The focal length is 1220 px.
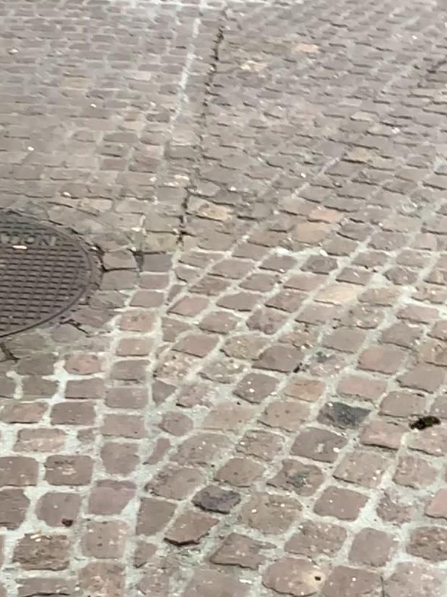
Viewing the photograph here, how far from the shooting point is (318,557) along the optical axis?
2.22m

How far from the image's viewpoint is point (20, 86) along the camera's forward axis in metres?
4.45

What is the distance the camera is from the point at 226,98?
14.3 feet

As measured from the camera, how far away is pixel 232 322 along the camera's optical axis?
2969 mm

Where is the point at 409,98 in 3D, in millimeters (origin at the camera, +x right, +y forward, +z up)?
(665, 4288, 709)

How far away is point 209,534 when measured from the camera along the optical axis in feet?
7.51

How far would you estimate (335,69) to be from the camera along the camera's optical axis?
180 inches

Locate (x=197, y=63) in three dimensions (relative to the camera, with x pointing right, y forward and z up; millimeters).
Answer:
(-101, 4684, 909)

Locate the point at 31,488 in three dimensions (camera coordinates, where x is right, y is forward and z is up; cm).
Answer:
(-37, 242, -36)

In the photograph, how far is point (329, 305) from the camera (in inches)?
119

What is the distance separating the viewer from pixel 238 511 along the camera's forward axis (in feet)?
7.68

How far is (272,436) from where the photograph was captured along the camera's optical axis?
8.36 ft
